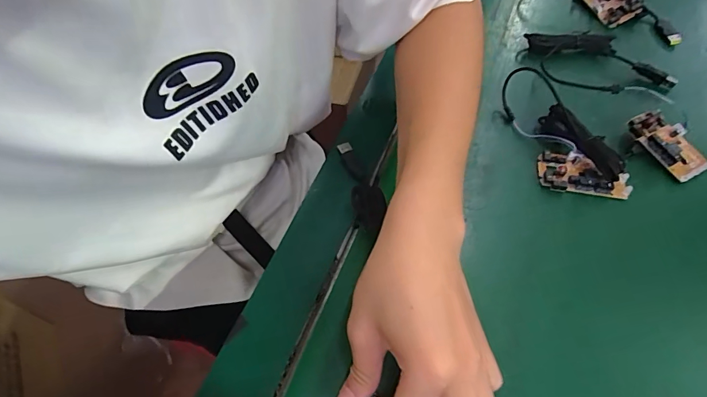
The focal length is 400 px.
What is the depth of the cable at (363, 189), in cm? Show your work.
Endpoints: (348, 142), (374, 239)
Physical size ≈ 9.7 cm
Size in pixels = √((374 - 348)² + (239 - 142)²) = 100 px
Depth = focal length · physical size / size in pixels = 400 · 9.7 / 100 = 38.8 cm
